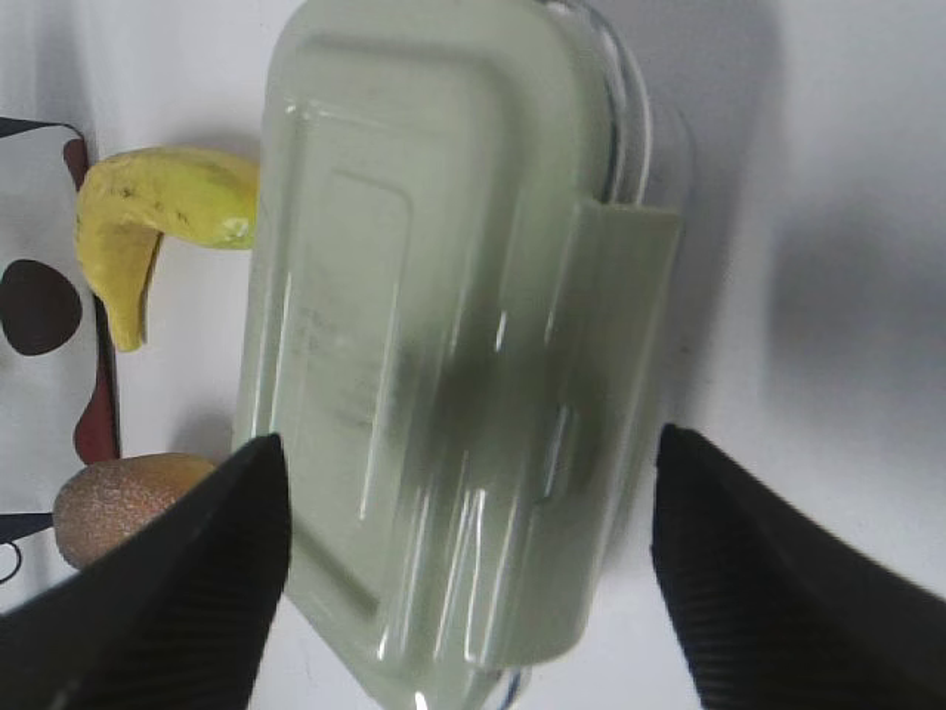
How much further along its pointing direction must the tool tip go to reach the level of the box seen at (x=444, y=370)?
0.008 m more.
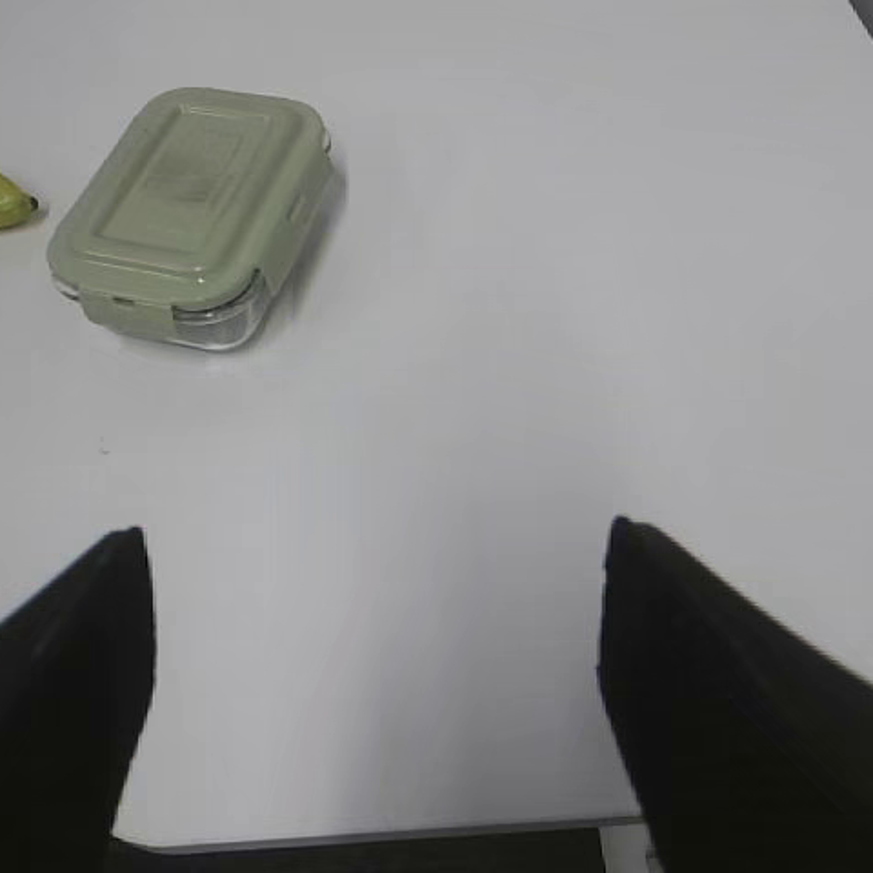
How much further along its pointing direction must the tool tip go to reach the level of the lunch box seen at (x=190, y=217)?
0.307 m more.
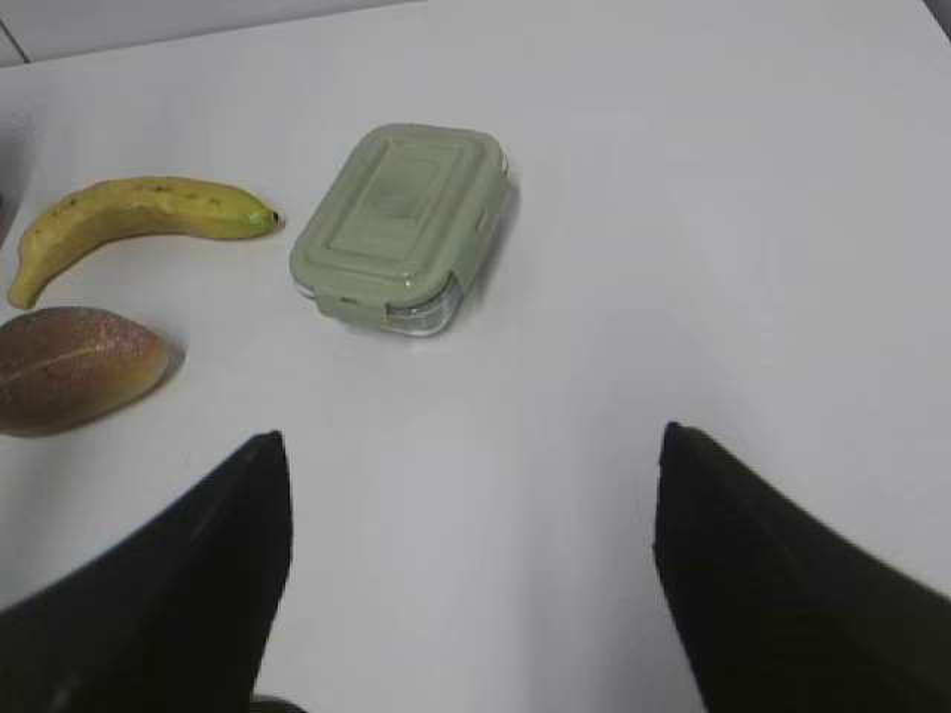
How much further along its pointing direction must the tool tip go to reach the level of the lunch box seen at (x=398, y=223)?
0.309 m more.
